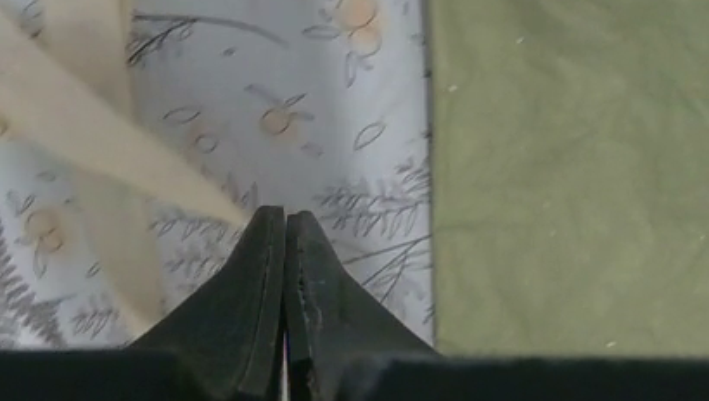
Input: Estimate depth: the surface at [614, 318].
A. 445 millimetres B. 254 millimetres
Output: B
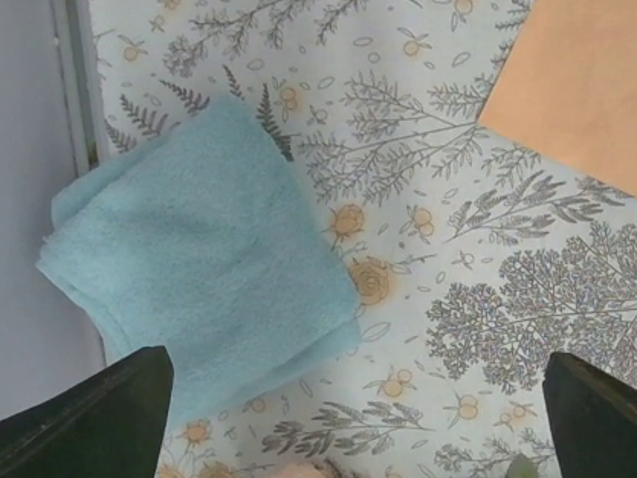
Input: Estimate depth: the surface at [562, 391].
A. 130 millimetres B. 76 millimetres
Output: A
